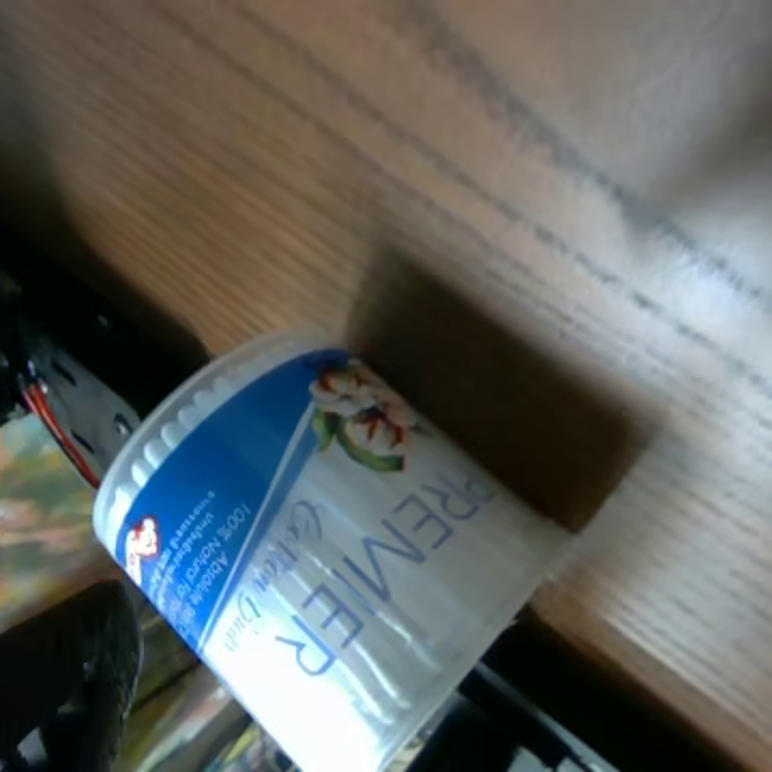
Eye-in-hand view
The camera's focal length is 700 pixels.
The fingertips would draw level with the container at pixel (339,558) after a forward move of 3.5 cm.
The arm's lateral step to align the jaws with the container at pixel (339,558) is 2.6 cm left.
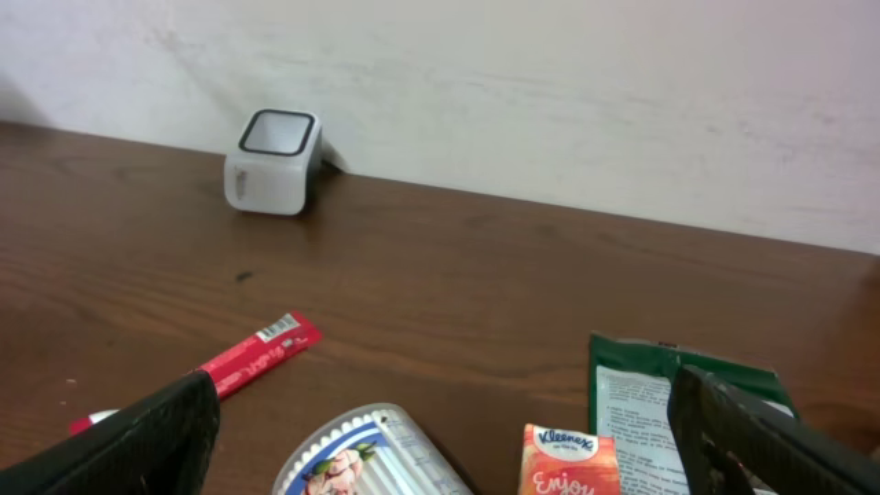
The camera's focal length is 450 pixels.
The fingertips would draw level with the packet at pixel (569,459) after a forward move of 9.8 cm.
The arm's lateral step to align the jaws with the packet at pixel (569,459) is 7.2 cm right.
